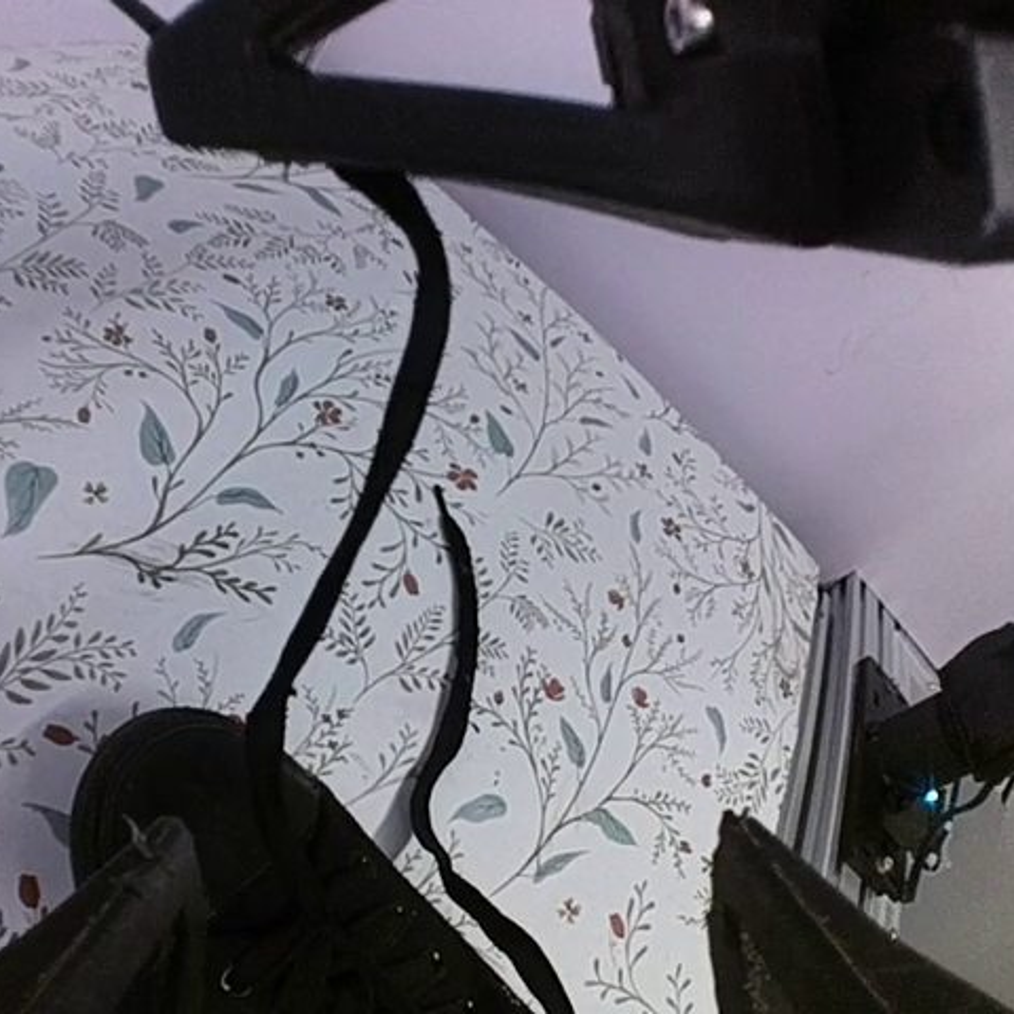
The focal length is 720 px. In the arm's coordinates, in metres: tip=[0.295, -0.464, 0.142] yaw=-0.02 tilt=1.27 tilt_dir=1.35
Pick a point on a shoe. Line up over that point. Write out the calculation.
Shoe: at (379, 949)
Going straight down, the gripper lands at: (255, 930)
Gap right in the picture ≈ 0.031 m
Gap up in the picture ≈ -0.001 m
Picture right, in the arm's axes = (cos(yaw), sin(yaw)) = (cos(-0.02), sin(-0.02)) = (1.000, -0.020)
Picture up, in the arm's axes = (-sin(yaw), cos(yaw)) = (0.020, 1.000)
Move = gap right × picture right + gap up × picture up = 0.031 × (1.000, -0.020) + (-0.001) × (0.020, 1.000) = (0.031, -0.002) m
Target = tip + move = (0.295, -0.464) + (0.031, -0.002) = (0.326, -0.466) m
Distance to move = √(0.031² + (-0.002)²) = 0.031 m
Lined up already (within 0.02 m)? 0.031 ≥ 0.02, so no
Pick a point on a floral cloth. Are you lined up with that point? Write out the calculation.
Floral cloth: at (91, 353)
Going straight down, the gripper lands at: (255, 930)
Gap right in the picture ≈ -0.102 m
Gap up in the picture ≈ 0.210 m
Picture right, in the arm's axes = (cos(yaw), sin(yaw)) = (cos(-0.02), sin(-0.02)) = (1.000, -0.020)
Picture up, in the arm's axes = (-sin(yaw), cos(yaw)) = (0.020, 1.000)
Move = gap right × picture right + gap up × picture up = -0.102 × (1.000, -0.020) + 0.210 × (0.020, 1.000) = (-0.098, 0.212) m
Target = tip + move = (0.295, -0.464) + (-0.098, 0.212) = (0.197, -0.252) m
Distance to move = √((-0.098)² + 0.212²) = 0.234 m
Lined up (within 0.02 m)? 0.234 ≥ 0.02, so no
